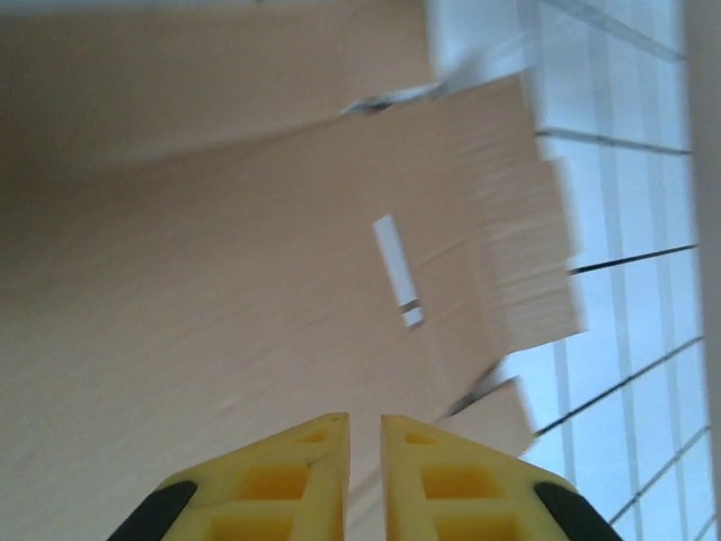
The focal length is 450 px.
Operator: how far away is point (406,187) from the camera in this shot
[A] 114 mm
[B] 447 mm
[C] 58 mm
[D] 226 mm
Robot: [D]
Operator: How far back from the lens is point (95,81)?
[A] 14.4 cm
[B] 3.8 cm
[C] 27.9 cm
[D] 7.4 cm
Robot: [A]
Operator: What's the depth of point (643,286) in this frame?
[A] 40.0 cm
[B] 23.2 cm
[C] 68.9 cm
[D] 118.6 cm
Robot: [A]
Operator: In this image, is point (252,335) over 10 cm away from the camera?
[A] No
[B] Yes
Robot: [B]
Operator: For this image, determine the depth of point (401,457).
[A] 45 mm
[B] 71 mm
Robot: [B]
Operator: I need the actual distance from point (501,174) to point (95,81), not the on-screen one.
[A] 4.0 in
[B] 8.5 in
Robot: [B]
